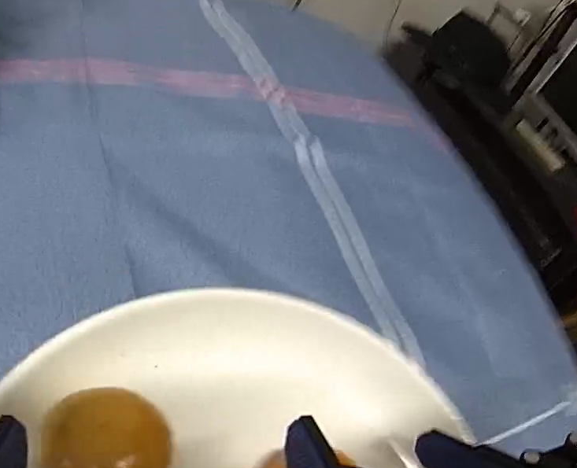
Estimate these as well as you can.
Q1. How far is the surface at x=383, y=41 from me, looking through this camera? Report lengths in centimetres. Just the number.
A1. 123.3

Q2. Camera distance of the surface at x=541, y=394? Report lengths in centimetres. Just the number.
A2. 31.3

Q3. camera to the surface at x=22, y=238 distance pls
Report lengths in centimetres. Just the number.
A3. 20.8

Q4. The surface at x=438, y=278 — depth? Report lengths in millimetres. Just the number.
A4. 327

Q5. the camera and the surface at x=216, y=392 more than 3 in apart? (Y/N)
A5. Y.

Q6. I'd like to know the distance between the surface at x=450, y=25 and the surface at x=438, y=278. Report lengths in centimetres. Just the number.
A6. 97.1

